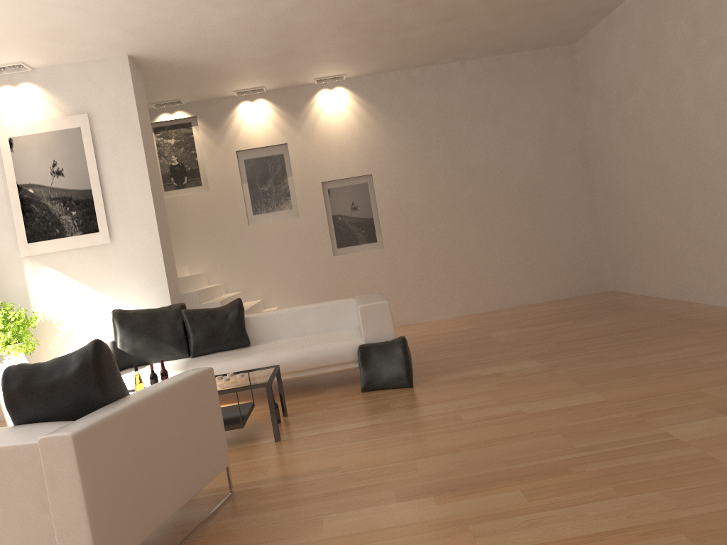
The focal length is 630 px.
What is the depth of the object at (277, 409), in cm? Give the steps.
Edges: (273, 395), (279, 423)
Real size ≈ 22.6 cm
Size in pixels = √((279 − 273)² + (423 − 395)²) = 29 px
Distance from the camera = focal length × real size / size in pixels = 630 × 22.6 / 29 = 491.0 cm
